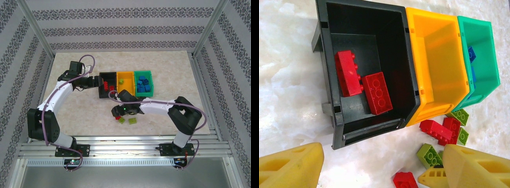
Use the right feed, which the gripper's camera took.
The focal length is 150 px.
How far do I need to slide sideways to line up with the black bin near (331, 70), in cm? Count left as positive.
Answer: 5.4
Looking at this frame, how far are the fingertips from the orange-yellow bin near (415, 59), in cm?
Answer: 15.8
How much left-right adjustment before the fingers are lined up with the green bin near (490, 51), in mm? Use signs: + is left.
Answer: -237
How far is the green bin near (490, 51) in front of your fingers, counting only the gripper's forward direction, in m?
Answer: 0.278
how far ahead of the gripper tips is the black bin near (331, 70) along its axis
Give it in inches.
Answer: 3.4
